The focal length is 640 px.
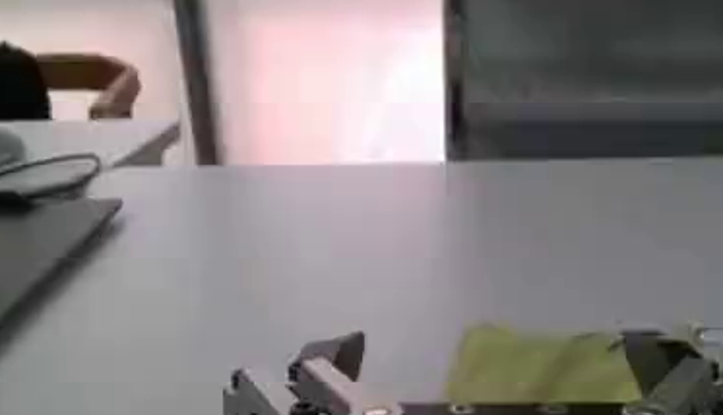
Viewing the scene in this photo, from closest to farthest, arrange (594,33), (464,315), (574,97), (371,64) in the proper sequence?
1. (464,315)
2. (574,97)
3. (594,33)
4. (371,64)

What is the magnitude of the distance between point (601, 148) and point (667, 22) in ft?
1.068

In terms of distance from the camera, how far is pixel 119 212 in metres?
0.560

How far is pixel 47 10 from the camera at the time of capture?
183.9 centimetres

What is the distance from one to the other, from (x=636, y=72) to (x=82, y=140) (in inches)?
40.89

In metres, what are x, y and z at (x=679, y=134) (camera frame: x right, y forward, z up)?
(0.753, 1.418, 0.172)

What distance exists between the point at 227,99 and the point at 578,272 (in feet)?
5.131

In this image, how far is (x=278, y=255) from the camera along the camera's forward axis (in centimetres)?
46.1

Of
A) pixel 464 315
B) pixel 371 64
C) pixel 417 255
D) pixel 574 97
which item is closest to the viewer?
pixel 464 315

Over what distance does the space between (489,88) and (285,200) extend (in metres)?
0.767

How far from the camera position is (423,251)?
0.446 m

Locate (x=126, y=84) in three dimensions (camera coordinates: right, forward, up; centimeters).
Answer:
(-51.0, 149.5, 27.4)

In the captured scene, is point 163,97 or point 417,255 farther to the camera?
point 163,97

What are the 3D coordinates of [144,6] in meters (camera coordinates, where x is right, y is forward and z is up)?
(-0.571, 1.797, 0.539)

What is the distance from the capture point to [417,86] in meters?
1.721

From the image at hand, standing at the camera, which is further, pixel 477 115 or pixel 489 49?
pixel 489 49

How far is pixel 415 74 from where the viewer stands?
1.711 m

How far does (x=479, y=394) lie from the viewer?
0.298 metres

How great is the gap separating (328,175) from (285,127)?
125.6 centimetres

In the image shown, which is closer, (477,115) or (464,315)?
(464,315)

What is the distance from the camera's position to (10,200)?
0.543 m

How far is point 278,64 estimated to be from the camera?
5.839 ft

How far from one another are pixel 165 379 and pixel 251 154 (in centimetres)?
157.9
